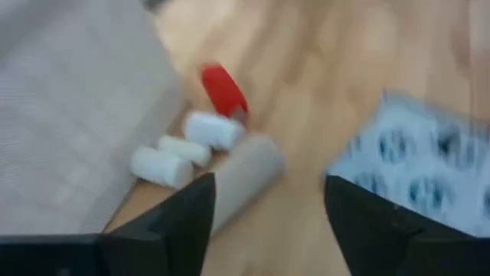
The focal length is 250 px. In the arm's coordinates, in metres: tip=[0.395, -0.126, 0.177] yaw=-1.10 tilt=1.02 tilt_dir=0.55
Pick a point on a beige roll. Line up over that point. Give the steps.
Beige roll: pixel (245, 180)
Where the gripper would land: (281, 265)
Gap right in the image ≈ -0.032 m
Gap up in the image ≈ 0.079 m
Image right, in the arm's axes = (cos(yaw), sin(yaw)) = (cos(-1.10), sin(-1.10)) = (0.454, -0.891)
Image up, in the arm's axes = (-sin(yaw), cos(yaw)) = (0.891, 0.454)
Move = gap right × image right + gap up × image up = -0.032 × (0.454, -0.891) + 0.079 × (0.891, 0.454) = (0.056, 0.064) m
New position = tip + move = (0.395, -0.126) + (0.056, 0.064) = (0.451, -0.062) m
Distance to move = √(0.056² + 0.064²) = 0.085 m
Lined up before moving (within 0.02 m)? 0.085 ≥ 0.02, so no
